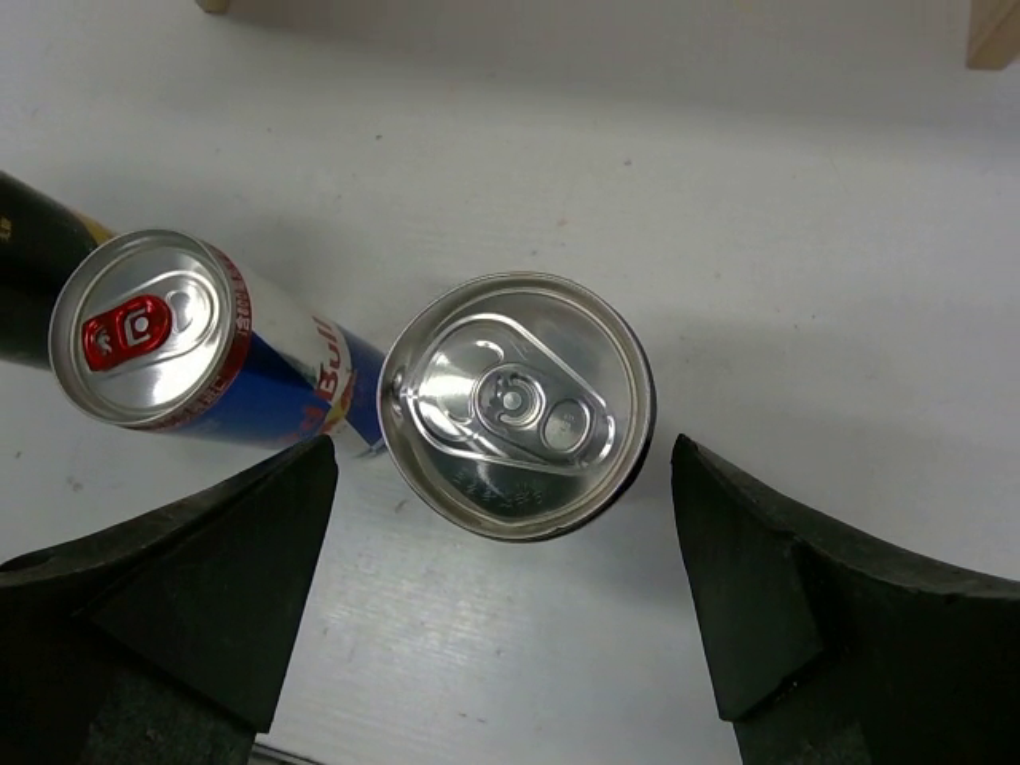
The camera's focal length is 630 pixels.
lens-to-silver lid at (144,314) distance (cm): 15.6
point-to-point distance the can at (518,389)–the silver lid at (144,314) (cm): 10.1
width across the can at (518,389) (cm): 5.4
